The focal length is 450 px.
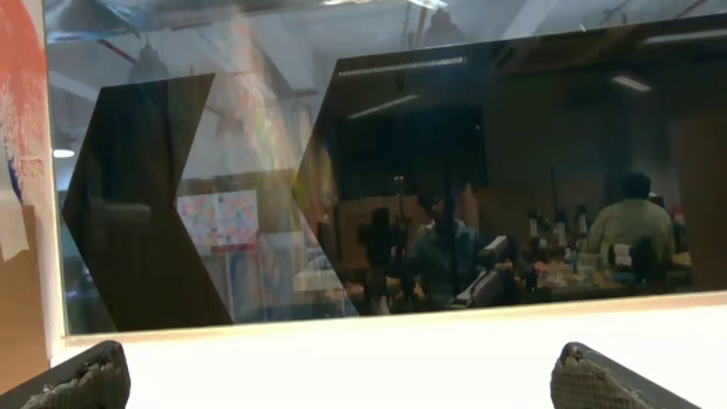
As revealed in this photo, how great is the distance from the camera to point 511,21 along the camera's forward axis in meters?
0.714

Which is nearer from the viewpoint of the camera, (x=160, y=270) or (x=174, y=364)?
(x=174, y=364)

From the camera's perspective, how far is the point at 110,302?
2.389 feet

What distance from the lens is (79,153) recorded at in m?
0.732

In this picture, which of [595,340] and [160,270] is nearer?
[595,340]

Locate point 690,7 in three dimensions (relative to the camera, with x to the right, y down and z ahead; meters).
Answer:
(0.495, -0.299, 0.707)

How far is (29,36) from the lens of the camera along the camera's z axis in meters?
0.698

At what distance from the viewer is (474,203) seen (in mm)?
716

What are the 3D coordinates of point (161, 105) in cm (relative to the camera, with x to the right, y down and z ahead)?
(-33.8, -16.6, 72.8)

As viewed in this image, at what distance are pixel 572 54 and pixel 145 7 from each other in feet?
2.286

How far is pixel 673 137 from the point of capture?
709 mm

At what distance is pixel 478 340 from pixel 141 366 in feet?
1.718

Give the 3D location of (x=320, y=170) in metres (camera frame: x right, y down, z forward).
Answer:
(-0.072, -0.055, 0.722)

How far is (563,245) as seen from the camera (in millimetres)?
712

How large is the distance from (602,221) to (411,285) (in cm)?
31.1

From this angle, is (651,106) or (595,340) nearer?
(595,340)

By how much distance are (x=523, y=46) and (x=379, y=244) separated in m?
0.384

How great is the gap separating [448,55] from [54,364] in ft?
2.620

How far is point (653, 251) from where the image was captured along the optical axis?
2.327 ft

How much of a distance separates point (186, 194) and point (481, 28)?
0.545 meters

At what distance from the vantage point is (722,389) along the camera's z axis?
663mm
